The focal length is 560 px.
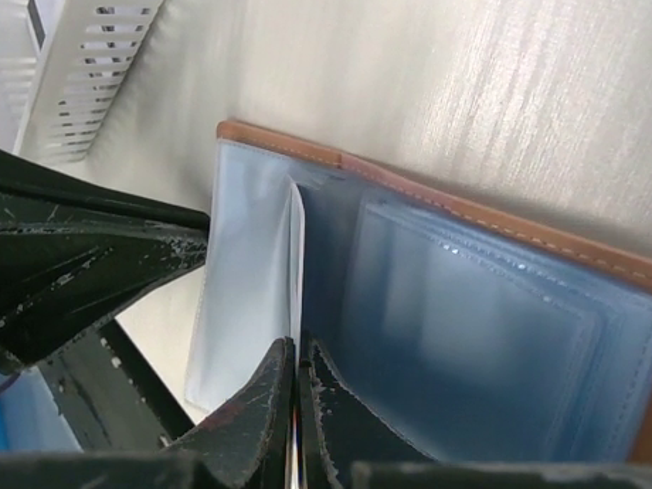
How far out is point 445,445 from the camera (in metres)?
0.131

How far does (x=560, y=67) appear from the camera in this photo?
103 mm

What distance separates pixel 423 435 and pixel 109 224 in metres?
0.115

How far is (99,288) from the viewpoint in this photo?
19.1 centimetres

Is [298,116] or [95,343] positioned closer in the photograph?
[298,116]

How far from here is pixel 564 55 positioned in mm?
102

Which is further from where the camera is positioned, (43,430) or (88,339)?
(43,430)

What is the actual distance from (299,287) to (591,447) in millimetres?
80

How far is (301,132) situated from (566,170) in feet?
0.257

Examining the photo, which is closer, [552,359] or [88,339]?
[552,359]

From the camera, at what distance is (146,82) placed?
0.227 m

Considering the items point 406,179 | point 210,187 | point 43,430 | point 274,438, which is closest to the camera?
point 274,438

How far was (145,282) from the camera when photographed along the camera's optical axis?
0.196m

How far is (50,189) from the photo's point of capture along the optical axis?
17.3cm

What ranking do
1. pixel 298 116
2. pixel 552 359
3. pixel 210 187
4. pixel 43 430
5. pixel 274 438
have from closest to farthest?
pixel 274 438, pixel 552 359, pixel 298 116, pixel 210 187, pixel 43 430

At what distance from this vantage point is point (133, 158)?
0.817 feet

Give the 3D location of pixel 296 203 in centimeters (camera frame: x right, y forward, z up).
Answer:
(-0.8, 15.3, 1.1)

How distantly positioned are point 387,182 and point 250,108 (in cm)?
6.3

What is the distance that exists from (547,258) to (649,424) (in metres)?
0.034

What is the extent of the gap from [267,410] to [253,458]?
0.020 metres

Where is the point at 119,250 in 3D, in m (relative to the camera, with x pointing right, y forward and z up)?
(-0.069, 0.183, -0.002)

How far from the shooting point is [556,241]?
0.106 metres

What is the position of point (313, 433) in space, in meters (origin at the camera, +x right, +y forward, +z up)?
(-0.002, 0.083, -0.029)
